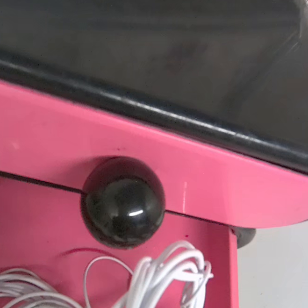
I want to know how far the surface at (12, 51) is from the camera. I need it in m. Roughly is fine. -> I'd say 0.08 metres.
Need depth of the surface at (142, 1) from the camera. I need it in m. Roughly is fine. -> Approximately 0.12 metres.
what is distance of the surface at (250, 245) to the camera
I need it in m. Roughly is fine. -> I'd estimate 0.32 metres.
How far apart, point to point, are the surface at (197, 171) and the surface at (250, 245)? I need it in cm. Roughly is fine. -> They're about 24 centimetres apart.
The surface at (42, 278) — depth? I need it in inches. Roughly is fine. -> I'd say 6 inches.
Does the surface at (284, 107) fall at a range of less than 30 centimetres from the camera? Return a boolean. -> true
